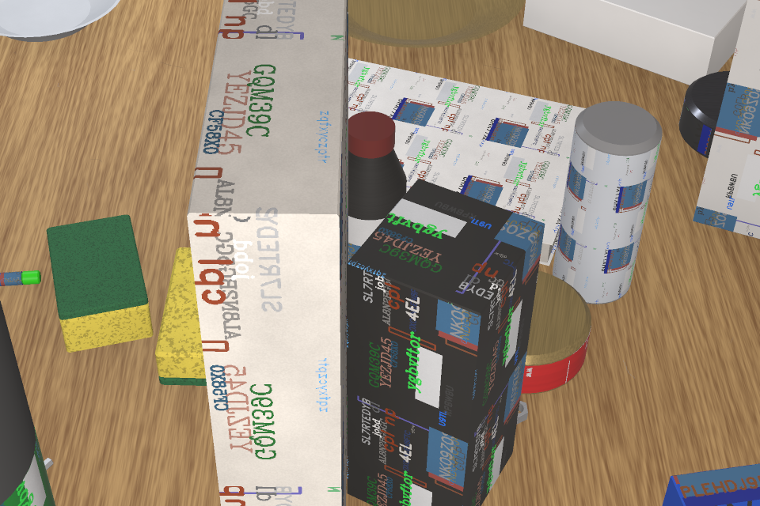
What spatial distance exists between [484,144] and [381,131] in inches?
7.82

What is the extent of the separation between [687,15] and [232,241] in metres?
0.669

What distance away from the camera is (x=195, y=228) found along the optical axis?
437 millimetres

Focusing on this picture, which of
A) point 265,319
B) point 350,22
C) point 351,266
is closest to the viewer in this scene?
point 265,319

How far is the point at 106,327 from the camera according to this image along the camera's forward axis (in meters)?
0.783

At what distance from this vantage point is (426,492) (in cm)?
67.3

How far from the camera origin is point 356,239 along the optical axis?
2.556 feet

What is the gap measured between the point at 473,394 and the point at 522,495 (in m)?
0.137

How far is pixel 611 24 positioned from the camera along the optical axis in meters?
1.030

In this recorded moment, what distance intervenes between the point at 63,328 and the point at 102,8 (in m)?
0.396

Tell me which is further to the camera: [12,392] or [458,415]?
[458,415]

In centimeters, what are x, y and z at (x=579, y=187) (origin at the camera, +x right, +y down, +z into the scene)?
(12.4, -4.1, 77.1)

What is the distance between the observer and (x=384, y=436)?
0.660m

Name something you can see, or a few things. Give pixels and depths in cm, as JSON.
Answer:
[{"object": "can", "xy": [606, 198], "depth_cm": 76.4}, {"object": "box", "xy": [437, 348], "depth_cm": 59.5}]

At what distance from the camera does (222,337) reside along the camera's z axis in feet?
1.556

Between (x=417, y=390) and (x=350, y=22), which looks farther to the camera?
(x=350, y=22)

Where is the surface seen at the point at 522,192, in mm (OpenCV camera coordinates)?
(101, -43, 885)

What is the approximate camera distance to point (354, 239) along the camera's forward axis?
0.780m
